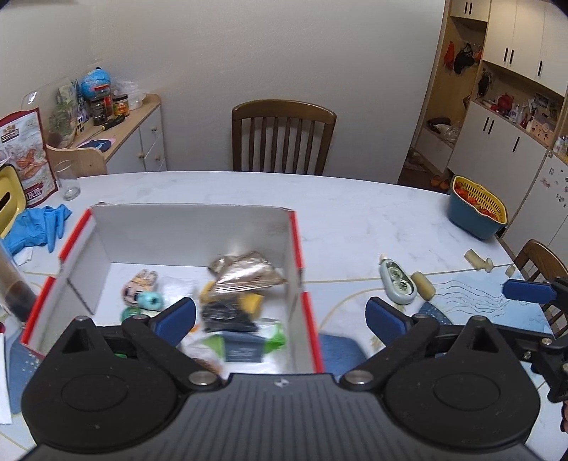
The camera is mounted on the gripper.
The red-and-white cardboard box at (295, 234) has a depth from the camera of 30 centimeters.
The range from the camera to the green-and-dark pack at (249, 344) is 25 centimeters.
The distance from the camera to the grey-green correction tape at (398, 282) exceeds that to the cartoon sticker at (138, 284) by 8 centimeters.
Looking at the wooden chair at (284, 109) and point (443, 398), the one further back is the wooden chair at (284, 109).
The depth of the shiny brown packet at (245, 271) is 32 centimeters.
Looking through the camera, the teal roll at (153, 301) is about 27 centimeters away.
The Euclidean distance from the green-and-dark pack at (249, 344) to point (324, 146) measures 106 centimeters.
